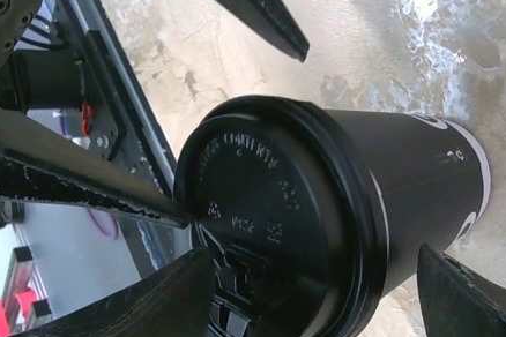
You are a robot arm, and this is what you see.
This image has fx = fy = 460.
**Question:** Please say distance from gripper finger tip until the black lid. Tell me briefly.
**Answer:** I estimate 2.9cm.

